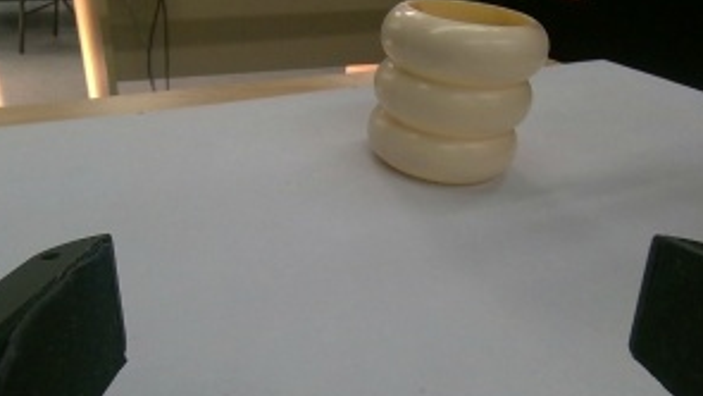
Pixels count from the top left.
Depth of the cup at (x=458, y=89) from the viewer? roughly 30.4 centimeters
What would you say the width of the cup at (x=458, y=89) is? roughly 9.8 centimeters
